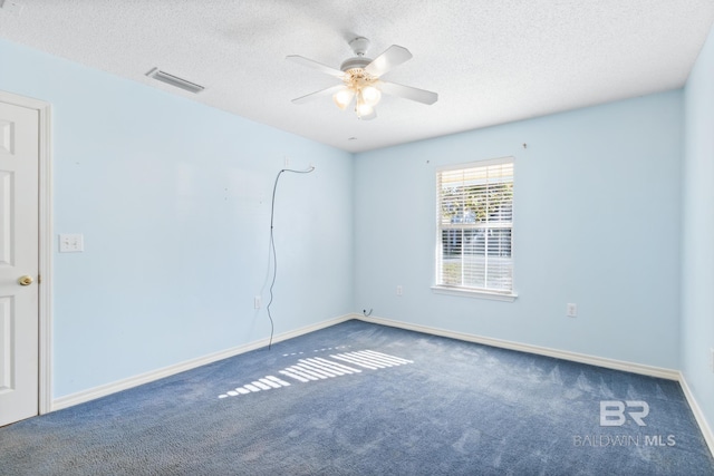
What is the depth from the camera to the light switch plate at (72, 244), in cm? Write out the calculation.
Edge pixels: (58, 243), (84, 243)
Physical size across the view ≈ 17.5 cm
Apparent size = 84 - 58 = 26 px
Focal length ≈ 350 px
Distance from the camera = focal length × physical size / apparent size = 350 × 17.5 / 26 = 235.6 cm
